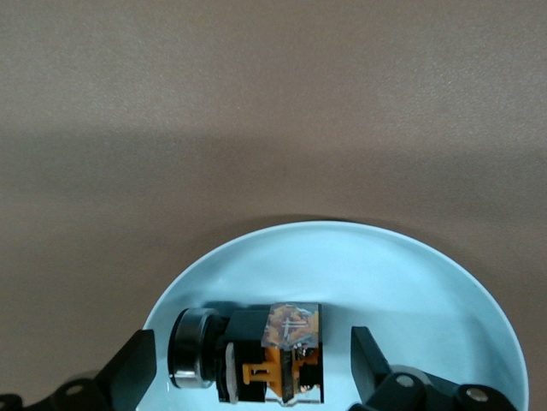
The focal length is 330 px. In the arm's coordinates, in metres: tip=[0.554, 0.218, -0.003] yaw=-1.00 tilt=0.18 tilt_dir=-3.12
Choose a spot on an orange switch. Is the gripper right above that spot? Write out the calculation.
Orange switch: pixel (268, 353)
Where the gripper would land: (255, 334)
Gap right in the picture ≈ 0.010 m
Gap up in the picture ≈ 0.010 m, after correcting for the viewing angle (in raw pixels, the point is below the landing spot)
Picture right, in the arm's axes = (cos(yaw), sin(yaw)) = (cos(-1.00), sin(-1.00)) = (0.540, -0.841)
Picture up, in the arm's axes = (-sin(yaw), cos(yaw)) = (0.841, 0.540)
Move = gap right × picture right + gap up × picture up = 0.010 × (0.540, -0.841) + 0.010 × (0.841, 0.540) = (0.014, -0.003) m
New position = tip + move = (0.554, 0.218) + (0.014, -0.003) = (0.568, 0.215) m
Length of the move = √(0.014² + (-0.003)²) = 0.014 m
Lined up (within 0.02 m)? 0.014 < 0.02, so yes
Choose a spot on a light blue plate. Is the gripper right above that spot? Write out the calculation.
Light blue plate: pixel (410, 283)
Where the gripper would land: (255, 334)
Gap right in the picture ≈ 0.075 m
Gap up in the picture ≈ 0.026 m
Picture right, in the arm's axes = (cos(yaw), sin(yaw)) = (cos(-1.00), sin(-1.00)) = (0.540, -0.841)
Picture up, in the arm's axes = (-sin(yaw), cos(yaw)) = (0.841, 0.540)
Move = gap right × picture right + gap up × picture up = 0.075 × (0.540, -0.841) + 0.026 × (0.841, 0.540) = (0.062, -0.049) m
New position = tip + move = (0.554, 0.218) + (0.062, -0.049) = (0.616, 0.169) m
Length of the move = √(0.062² + (-0.049)²) = 0.079 m
Lined up (within 0.02 m)? 0.079 ≥ 0.02, so no
